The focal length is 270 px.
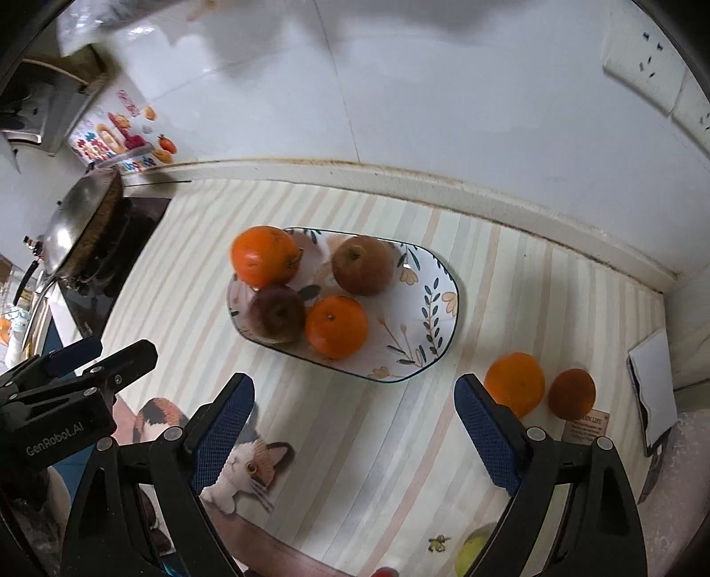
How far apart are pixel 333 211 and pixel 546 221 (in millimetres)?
289

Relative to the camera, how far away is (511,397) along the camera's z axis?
0.658 ft

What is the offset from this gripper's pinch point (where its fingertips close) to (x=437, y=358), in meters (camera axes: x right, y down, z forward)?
(0.077, 0.016, 0.114)

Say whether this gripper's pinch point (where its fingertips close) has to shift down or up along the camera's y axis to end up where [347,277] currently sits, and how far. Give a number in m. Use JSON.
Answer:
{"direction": "up", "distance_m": 0.060}

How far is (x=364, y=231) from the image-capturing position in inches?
13.70

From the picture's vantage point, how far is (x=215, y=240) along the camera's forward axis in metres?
0.400

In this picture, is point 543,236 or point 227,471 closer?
point 227,471

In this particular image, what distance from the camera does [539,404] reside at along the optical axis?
8.92 inches

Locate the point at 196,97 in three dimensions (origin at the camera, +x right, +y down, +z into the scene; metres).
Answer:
(-0.238, -0.311, 0.278)

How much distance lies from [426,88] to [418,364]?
271 millimetres

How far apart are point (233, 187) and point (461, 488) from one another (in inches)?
22.33

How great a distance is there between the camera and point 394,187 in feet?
1.134

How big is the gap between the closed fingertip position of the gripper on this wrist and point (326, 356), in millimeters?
133

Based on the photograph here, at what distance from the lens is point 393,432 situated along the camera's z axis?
250 mm

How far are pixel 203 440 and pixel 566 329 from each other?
0.346 meters

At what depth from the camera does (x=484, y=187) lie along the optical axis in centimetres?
29.0

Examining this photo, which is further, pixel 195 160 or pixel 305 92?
pixel 195 160

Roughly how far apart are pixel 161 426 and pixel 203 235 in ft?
1.045

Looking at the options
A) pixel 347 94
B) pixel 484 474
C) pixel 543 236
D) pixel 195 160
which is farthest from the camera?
pixel 195 160

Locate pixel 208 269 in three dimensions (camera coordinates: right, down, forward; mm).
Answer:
(-222, -50, 378)

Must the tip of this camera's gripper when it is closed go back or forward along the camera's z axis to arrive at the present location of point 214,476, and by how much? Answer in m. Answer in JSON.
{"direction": "back", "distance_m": 0.059}

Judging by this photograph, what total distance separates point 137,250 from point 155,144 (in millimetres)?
243

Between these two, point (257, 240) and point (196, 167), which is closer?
point (257, 240)

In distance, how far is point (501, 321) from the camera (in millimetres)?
270

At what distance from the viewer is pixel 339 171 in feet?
1.159

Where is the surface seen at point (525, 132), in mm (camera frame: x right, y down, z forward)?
(172, -169, 194)

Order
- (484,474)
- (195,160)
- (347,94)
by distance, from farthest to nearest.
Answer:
(195,160), (347,94), (484,474)
